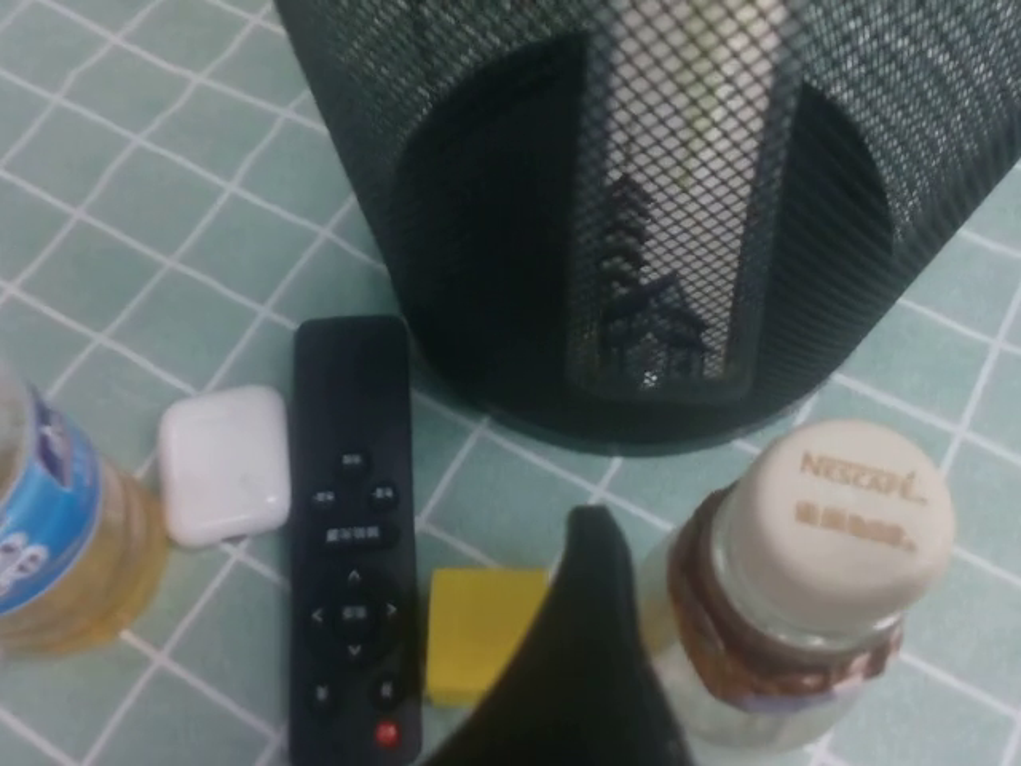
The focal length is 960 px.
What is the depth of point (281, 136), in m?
0.416
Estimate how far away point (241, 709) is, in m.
0.313
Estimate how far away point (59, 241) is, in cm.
40.0
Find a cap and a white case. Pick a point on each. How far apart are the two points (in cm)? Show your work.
Cap: pixel (830, 501), depth ~ 15.6 cm
White case: pixel (225, 463), depth ~ 33.0 cm
Difference across the image ~ 14.7 cm
Depth difference = 33.0 - 15.6 = 17.4 cm
Straight-line distance = sqrt(difference across the image**2 + depth difference**2) = sqrt(14.7**2 + 17.4**2) = 22.8 cm
